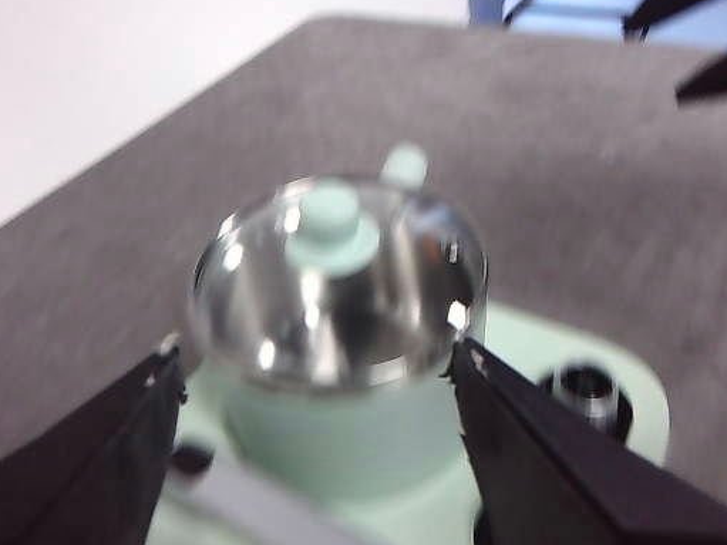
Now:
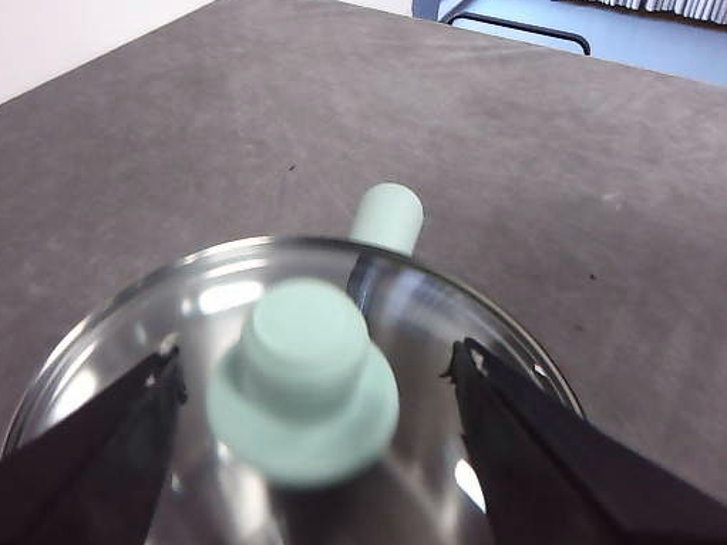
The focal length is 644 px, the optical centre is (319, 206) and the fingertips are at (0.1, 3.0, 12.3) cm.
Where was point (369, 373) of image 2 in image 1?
[363, 222]
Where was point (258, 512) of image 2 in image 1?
[319, 293]
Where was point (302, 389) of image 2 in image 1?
[328, 230]
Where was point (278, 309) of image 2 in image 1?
[316, 200]
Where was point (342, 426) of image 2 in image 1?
[351, 250]
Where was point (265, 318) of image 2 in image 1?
[310, 204]
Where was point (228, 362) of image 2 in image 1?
[296, 231]
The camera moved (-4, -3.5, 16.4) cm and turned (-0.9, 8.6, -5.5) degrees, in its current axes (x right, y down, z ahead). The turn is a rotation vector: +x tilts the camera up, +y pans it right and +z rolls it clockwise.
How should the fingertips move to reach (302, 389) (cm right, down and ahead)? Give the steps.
Match in image 1: (328, 230)
Lens distortion: small
With the camera's turn undone = (328, 230) rotated by (0.9, -8.6, 5.5) degrees = (229, 216)
Shift in y = 216 − 389 = -173 px
Pixels from centre = 216 − 206 = 10 px
Depth = (focal length × move down − pixels from centre × move ahead) / shift = (644 × (-3.5) − 10 × 16.4) / (-173) = (-2254 − 164) / (-173) = -2418 / (-173) = 14.0 cm
Right of the camera = (x − centre x) × depth / focal length = (302 − 319) × 14.0 / 644 = -0.4 cm
Down from the camera = (y − centre y) × depth / focal length = (389 − 206) × 14.0 / 644 = 4.0 cm
From the fingertips = (right, down, depth) − fingertips = (-0.4, 4.0, 14.0) − (0.1, 3.0, 12.3) = (-0.5, 1.0, 1.7) cm
Is that point where the fingertips would close? maybe
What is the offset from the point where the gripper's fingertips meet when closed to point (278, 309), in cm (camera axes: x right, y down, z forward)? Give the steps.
Match in image 1: (316, 200)
Lens distortion: small
With the camera's turn undone = (316, 200) rotated by (0.9, -8.6, 5.5) degrees = (220, 185)
Shift in y = 185 − 309 = -124 px
Pixels from centre = 185 − 206 = -21 px
Depth = (focal length × move down − pixels from centre × move ahead) / shift = (644 × (-3.5) − (-21) × 16.4) / (-124) = (-2254 − (-344.4)) / (-124) = -1909.6 / (-124) = 15.4 cm
Right of the camera = (x − centre x) × depth / focal length = (278 − 319) × 15.4 / 644 = -1.0 cm
Down from the camera = (y − centre y) × depth / focal length = (309 − 206) × 15.4 / 644 = 2.5 cm
From the fingertips = (right, down, depth) − fingertips = (-1.0, 2.5, 15.4) − (0.1, 3.0, 12.3) = (-1.1, -0.5, 3.1) cm
Is that point where the fingertips would close? no
